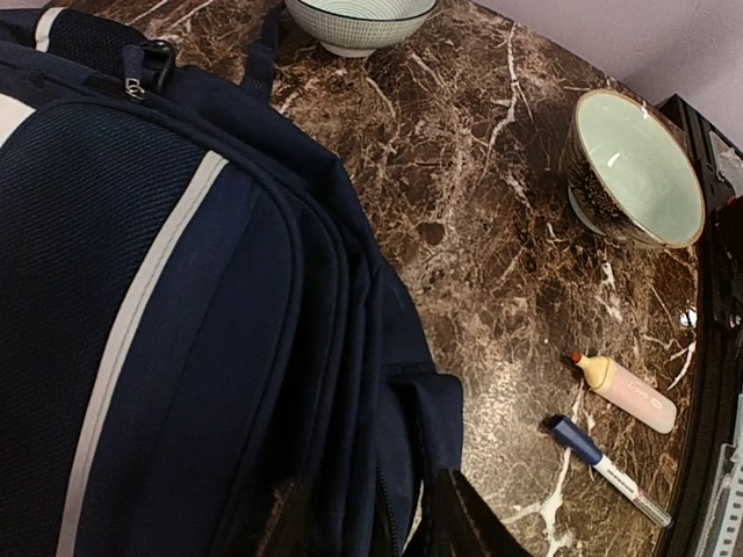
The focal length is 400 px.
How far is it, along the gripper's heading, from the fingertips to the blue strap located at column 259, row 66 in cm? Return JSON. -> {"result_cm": 23.1}
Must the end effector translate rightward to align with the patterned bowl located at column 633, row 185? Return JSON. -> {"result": true}
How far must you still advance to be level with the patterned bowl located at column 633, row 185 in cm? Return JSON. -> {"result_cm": 18.7}
